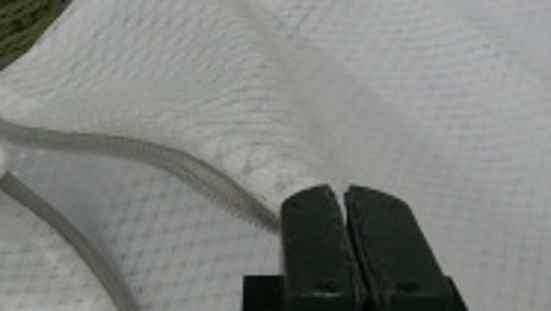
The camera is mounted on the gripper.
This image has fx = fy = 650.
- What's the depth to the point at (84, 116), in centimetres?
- Roughly 20.3 cm.
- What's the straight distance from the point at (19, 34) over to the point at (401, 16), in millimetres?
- Around 172 mm, point to point.
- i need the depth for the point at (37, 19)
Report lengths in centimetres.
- Estimated at 29.6 cm.
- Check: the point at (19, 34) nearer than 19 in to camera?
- yes
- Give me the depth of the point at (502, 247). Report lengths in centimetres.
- 22.6 cm or so.
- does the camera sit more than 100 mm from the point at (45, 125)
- yes
